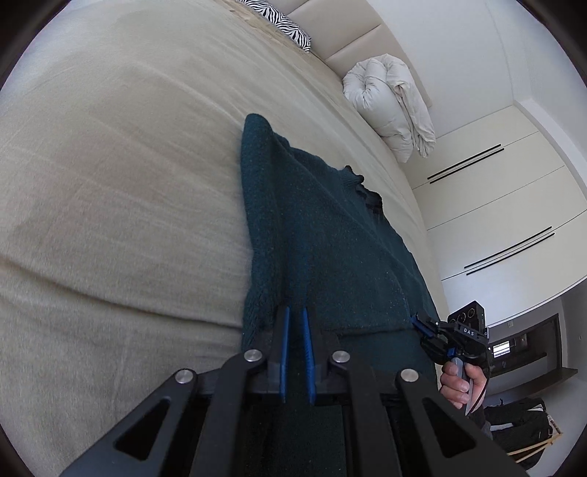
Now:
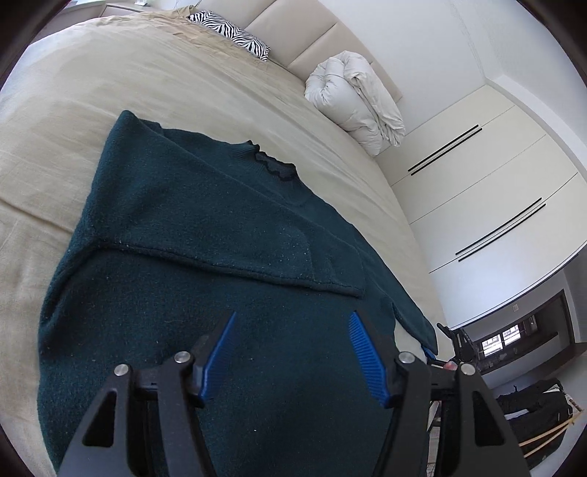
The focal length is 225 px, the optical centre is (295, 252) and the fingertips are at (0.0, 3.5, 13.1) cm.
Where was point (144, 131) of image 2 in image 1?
[282, 153]
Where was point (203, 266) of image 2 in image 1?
[362, 332]
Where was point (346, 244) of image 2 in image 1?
[414, 279]
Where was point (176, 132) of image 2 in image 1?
[303, 155]
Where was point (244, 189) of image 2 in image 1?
[364, 234]
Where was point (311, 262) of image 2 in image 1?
[406, 306]
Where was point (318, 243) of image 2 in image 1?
[402, 283]
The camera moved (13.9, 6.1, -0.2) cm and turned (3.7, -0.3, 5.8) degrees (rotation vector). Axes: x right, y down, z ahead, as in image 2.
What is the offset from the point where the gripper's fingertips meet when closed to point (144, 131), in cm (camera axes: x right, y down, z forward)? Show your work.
Same point in image 1: (282, 153)
Lens distortion: too large to triangulate
Estimated depth: about 16.8 cm
Right of the camera: about -15.7 cm
Down from the camera: about -12.7 cm
Offset = (right, down, depth) - fingertips = (-15.7, -12.7, 16.8) - (0.0, 3.5, 13.1) = (-15.7, -16.2, 3.7) cm
If I closed now, would that point be between the fingertips? no
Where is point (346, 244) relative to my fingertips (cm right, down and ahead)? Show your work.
Same point in image 1: (414, 279)
Lens distortion: too large to triangulate
Estimated depth: about 37.1 cm
Right of the camera: about 8.7 cm
Down from the camera: about -1.4 cm
Offset = (right, down, depth) - fingertips = (8.7, -1.4, 37.1) - (0.0, 3.5, 13.1) = (8.7, -4.9, 24.0) cm
If I closed now, would that point be between the fingertips? no
